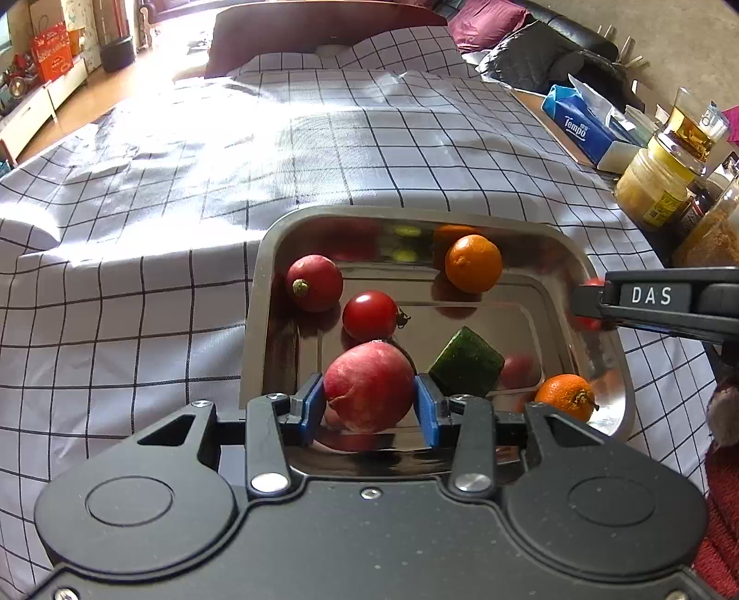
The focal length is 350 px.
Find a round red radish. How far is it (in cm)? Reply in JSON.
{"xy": [368, 384], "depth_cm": 12.8}
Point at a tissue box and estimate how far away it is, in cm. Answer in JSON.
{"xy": [566, 107], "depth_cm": 40.3}
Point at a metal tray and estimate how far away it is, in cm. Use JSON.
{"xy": [391, 250], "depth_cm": 24.2}
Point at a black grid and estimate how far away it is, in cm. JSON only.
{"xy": [129, 246], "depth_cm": 21.8}
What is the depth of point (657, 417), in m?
0.208
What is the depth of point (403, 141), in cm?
31.6
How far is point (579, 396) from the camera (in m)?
0.177
